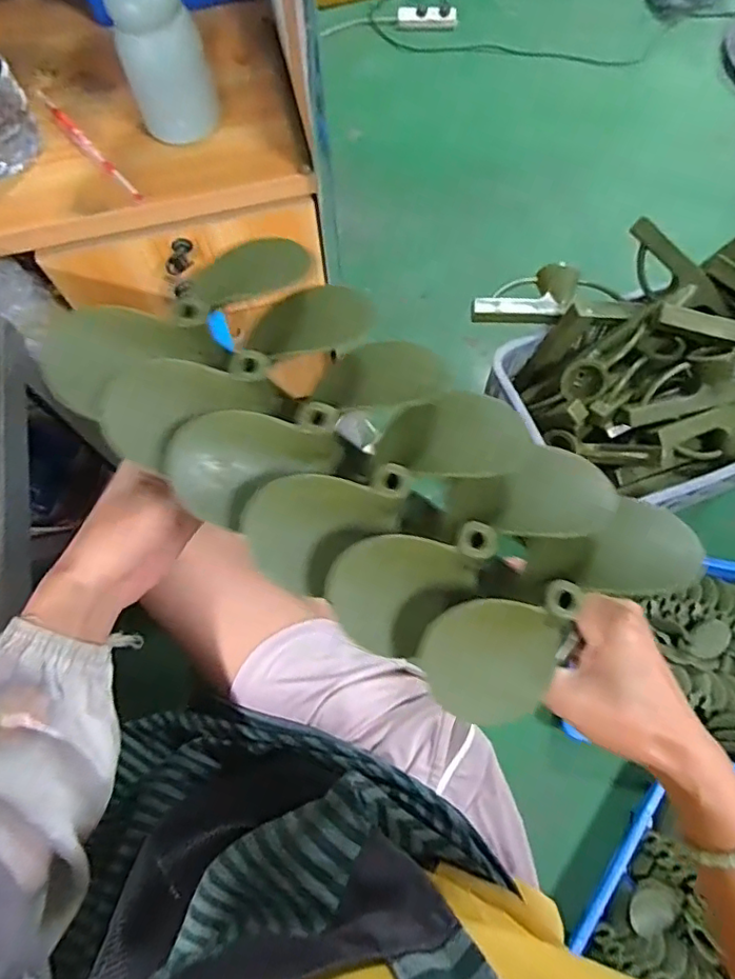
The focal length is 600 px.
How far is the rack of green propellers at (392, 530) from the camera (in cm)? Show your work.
Edges: (62, 313), (555, 672)
Actual span ≈ 33.1 cm
Span in pixels = √((555 - 62)² + (672 - 313)²) = 610 px
Depth = focal length · actual span / span in pixels = 600 · 33.1 / 610 = 32.6 cm
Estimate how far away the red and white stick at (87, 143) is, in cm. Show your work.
Edges: (36, 92), (137, 201)
Actual span ≈ 15.4 cm
Span in pixels = √((137 - 36)² + (201 - 92)²) = 149 px
Depth = focal length · actual span / span in pixels = 600 · 15.4 / 149 = 62.0 cm
